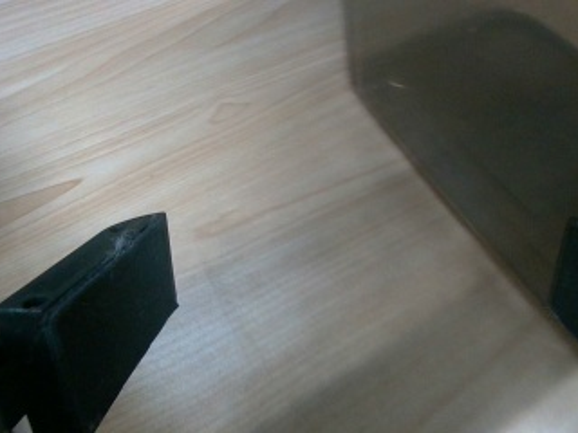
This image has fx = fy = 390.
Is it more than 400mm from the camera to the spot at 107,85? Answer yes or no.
no
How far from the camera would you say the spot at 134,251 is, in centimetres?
around 7.9cm
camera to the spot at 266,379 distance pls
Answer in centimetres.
around 13.4cm
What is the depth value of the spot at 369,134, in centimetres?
around 18.3cm
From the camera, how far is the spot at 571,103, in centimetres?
around 18.2cm
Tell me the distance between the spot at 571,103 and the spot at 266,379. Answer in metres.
around 0.192m
